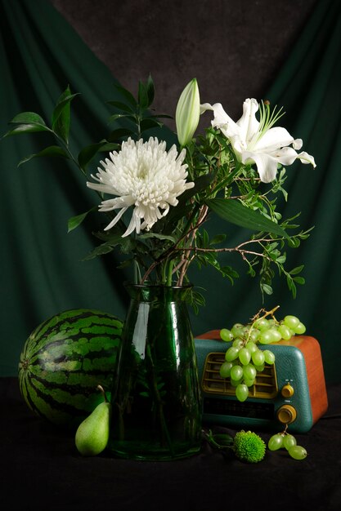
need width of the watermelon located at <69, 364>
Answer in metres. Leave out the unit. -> 0.19
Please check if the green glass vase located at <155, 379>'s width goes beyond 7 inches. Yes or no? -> No.
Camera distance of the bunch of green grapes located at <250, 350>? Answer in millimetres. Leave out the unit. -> 1546
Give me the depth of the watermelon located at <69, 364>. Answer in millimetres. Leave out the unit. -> 1574
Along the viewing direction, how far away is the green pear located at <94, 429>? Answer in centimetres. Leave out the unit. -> 144
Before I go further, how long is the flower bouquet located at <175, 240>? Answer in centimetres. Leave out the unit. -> 53
